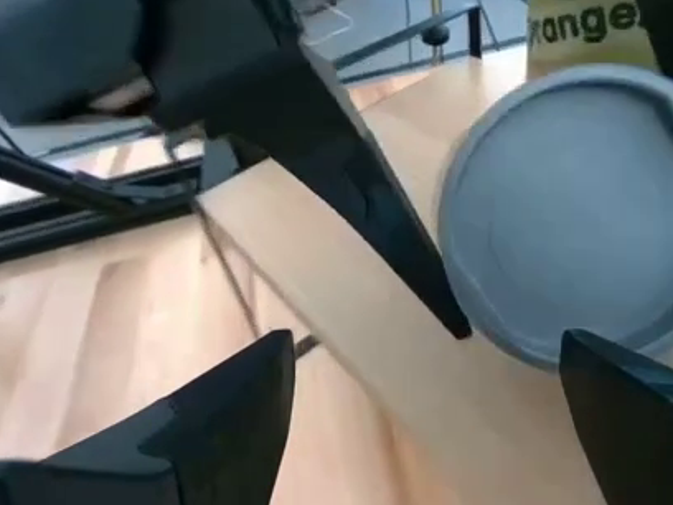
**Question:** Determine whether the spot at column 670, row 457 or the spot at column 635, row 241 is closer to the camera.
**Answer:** the spot at column 670, row 457

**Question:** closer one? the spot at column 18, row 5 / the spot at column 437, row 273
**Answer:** the spot at column 18, row 5

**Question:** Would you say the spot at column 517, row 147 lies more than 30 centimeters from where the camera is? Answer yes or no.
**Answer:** no

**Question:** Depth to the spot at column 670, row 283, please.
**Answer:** 11.3 centimeters

